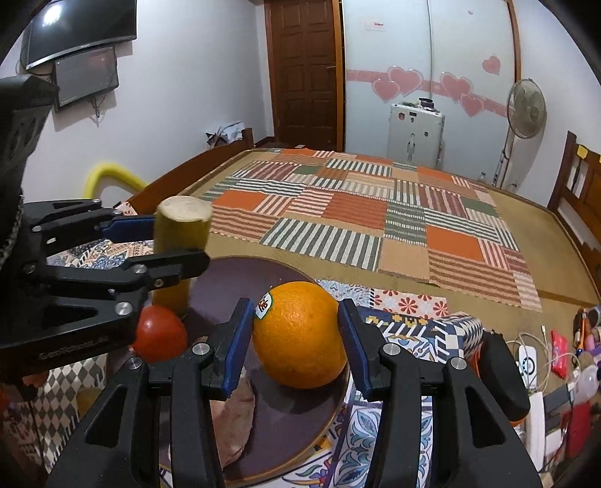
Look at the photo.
* **the dark purple-brown plate seen at 240,273 depth estimate:** 214 millimetres
* **the orange seen at 300,336 depth estimate:** 102 millimetres
* **pixel 337,162 depth estimate:** 1006 millimetres
* **pixel 219,65 depth estimate:** 1519 millimetres
